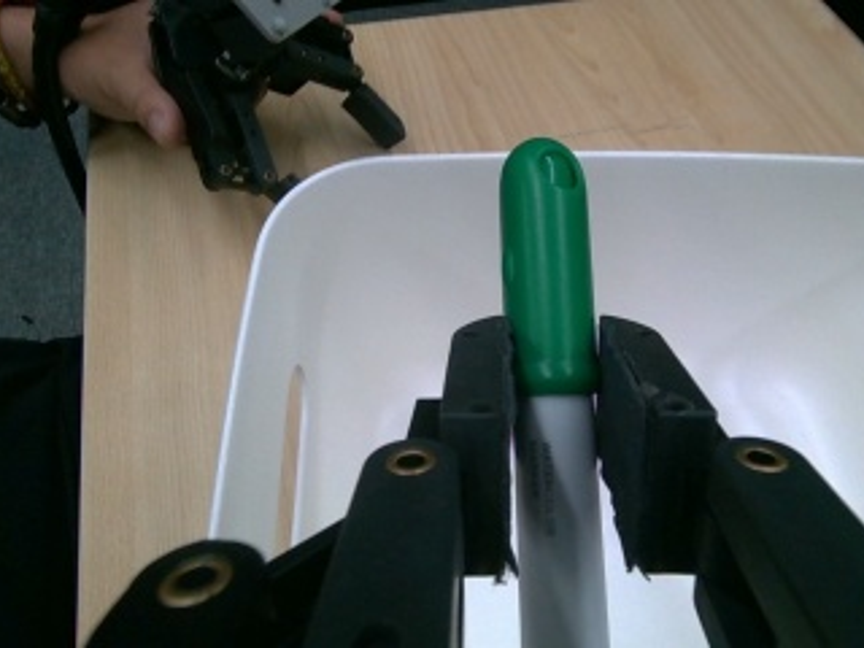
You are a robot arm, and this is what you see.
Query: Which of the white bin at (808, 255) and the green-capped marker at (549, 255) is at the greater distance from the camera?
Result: The white bin.
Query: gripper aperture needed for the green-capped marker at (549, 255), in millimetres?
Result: 16 millimetres.
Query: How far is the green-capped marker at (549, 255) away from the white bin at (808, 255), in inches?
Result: 7.1 inches.
